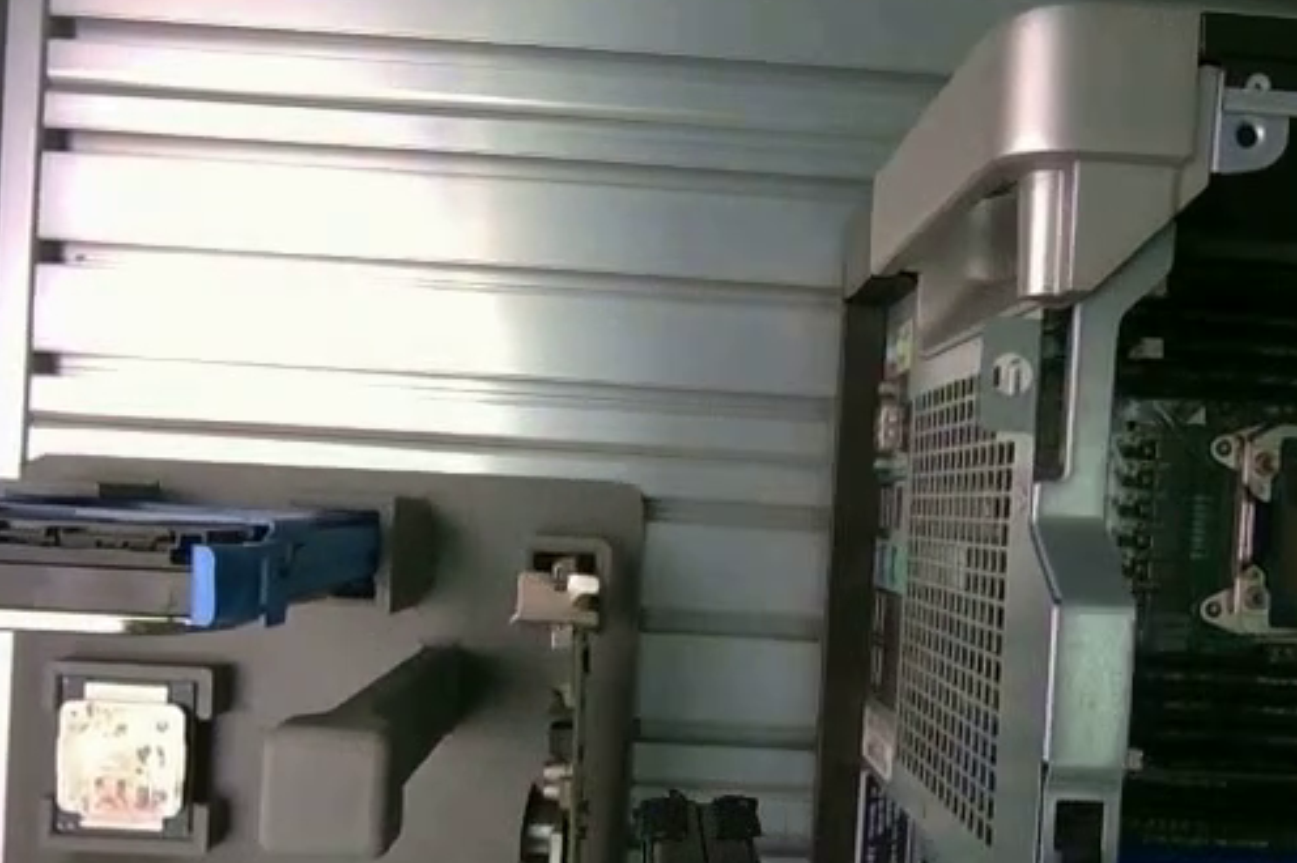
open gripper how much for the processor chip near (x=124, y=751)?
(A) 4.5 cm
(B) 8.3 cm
A
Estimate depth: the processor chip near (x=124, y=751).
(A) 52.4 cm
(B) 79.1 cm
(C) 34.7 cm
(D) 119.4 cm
C
